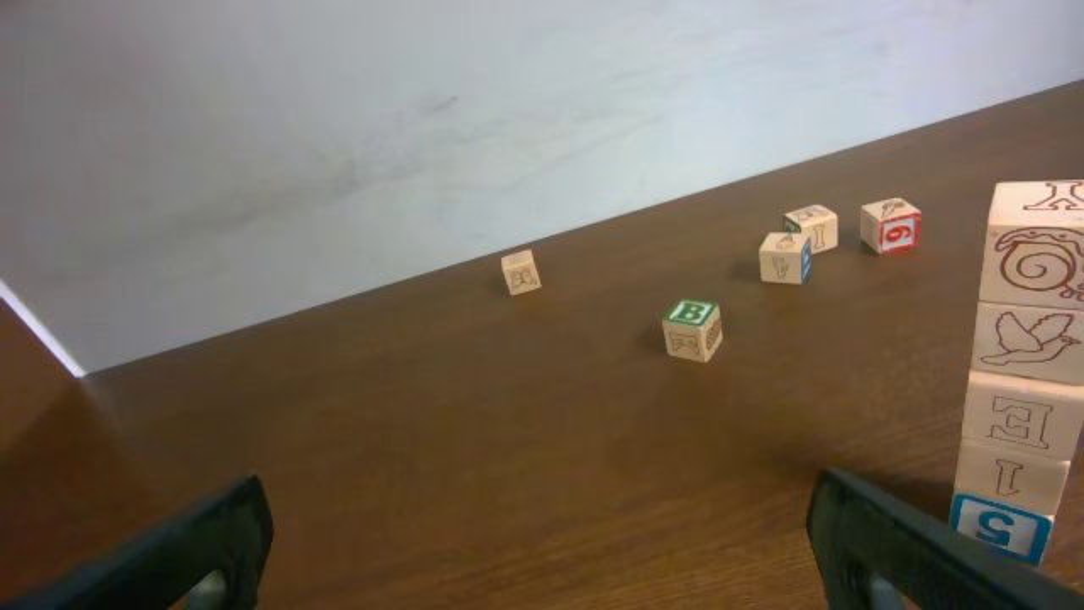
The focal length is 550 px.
<question>How wide does the butterfly block at column 690, row 322 measure (centimeters)? A rough figure will do. Don't use digits.</question>
<answer>Four centimetres</answer>
